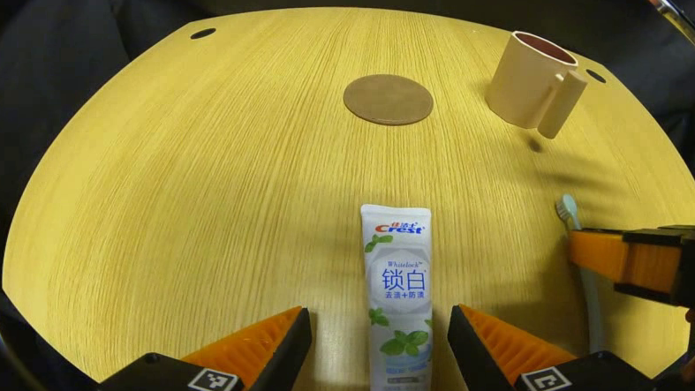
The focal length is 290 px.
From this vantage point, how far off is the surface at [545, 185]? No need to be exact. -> approximately 20 centimeters
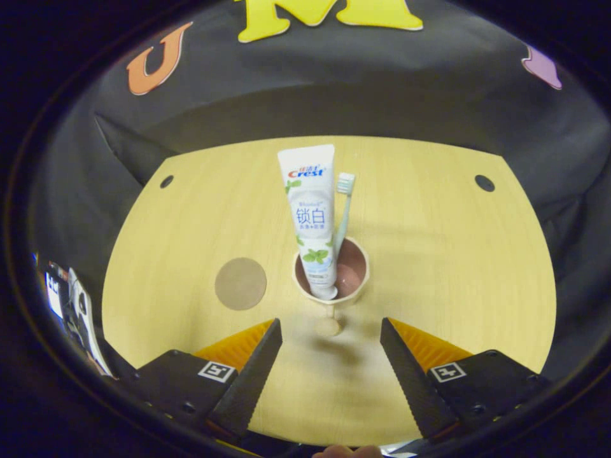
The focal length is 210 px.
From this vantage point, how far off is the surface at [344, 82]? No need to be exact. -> approximately 29 centimeters
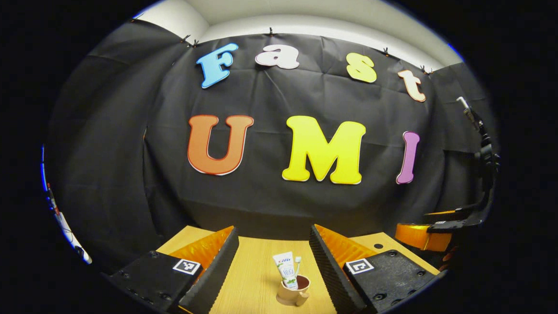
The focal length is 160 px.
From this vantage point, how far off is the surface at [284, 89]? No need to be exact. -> approximately 59 centimeters
